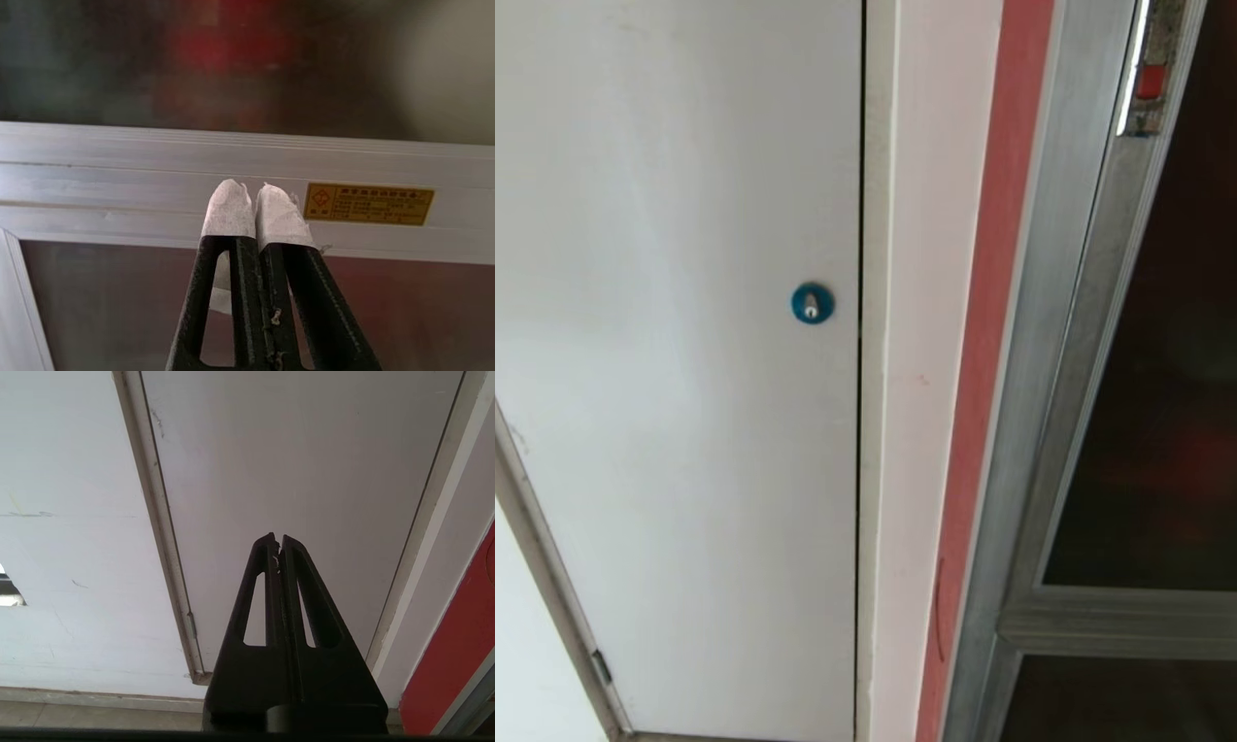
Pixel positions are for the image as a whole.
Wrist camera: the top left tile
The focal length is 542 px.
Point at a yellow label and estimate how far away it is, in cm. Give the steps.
Location: (368, 205)
Endpoints: (303, 200), (430, 208)
Span in the image = sqrt((430 - 303)**2 + (208 - 200)**2) = 127 px
Physical span ~ 9.4 cm
Depth = focal length * physical span / span in the image = 542 * 9.4 / 127 = 40.1 cm
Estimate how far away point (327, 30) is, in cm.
33.0
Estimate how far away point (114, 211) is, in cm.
42.5
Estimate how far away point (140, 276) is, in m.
0.470
